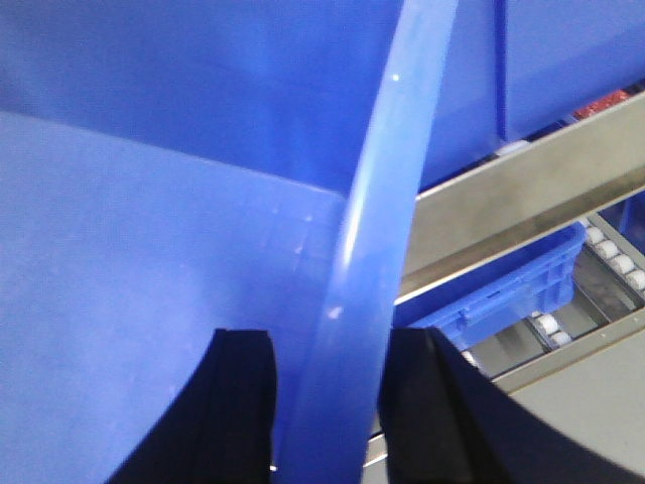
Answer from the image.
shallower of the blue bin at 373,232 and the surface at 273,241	the blue bin at 373,232
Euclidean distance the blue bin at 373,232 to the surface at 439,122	186 mm
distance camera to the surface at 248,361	95 mm
